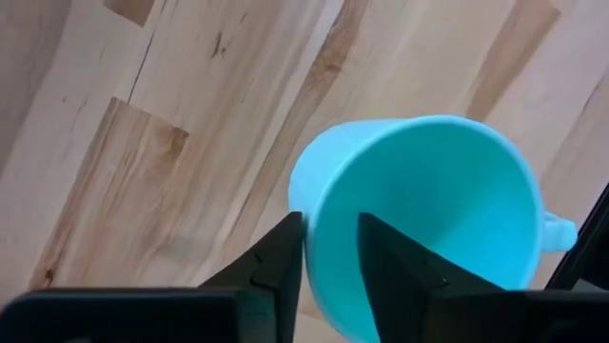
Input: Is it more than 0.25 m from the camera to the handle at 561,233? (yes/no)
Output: No
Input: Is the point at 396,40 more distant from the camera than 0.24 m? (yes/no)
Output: No
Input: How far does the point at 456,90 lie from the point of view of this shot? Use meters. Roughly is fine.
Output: About 0.19 m from the camera.
